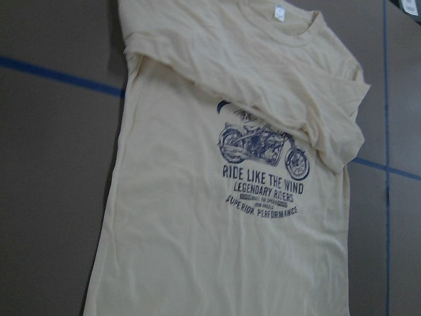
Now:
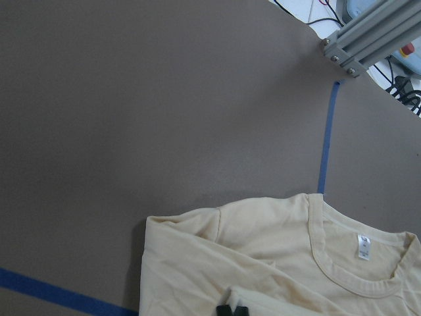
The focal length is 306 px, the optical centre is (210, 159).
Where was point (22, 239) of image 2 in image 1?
[8, 30]
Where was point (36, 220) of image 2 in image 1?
[14, 17]
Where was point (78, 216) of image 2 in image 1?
[45, 15]
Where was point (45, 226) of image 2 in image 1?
[22, 22]
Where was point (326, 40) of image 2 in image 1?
out of view
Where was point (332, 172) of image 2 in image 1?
out of view
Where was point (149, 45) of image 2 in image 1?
out of view
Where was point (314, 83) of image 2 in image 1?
out of view
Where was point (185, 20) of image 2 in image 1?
out of view
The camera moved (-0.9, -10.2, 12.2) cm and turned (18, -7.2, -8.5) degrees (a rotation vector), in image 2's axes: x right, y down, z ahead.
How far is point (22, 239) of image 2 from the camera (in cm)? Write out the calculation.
Match in image 1: (8, 30)
Lens distortion: small
Corrected for the turn = (8, 30) rotated by (-18, 7.2, 8.5) degrees = (84, 116)
Parallax in y = 116 - 239 = -123 px
Pixels from centre = 116 - 159 = -43 px
Depth = (focal length · move down - pixels from centre · move ahead) / parallax = (306 · (-10.2) - (-43) · 12.2) / (-123) = (-3121.2 - (-524.6)) / (-123) = -2596.6 / (-123) = 21.1 cm
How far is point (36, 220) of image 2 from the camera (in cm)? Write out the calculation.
Match in image 1: (14, 17)
Lens distortion: small
Corrected for the turn = (14, 17) rotated by (-18, 7.2, 8.5) degrees = (92, 107)
Parallax in y = 107 - 220 = -113 px
Pixels from centre = 107 - 159 = -52 px
Depth = (focal length · move down - pixels from centre · move ahead) / parallax = (306 · (-10.2) - (-52) · 12.2) / (-113) = (-3121.2 - (-634.4)) / (-113) = -2486.8 / (-113) = 22.0 cm
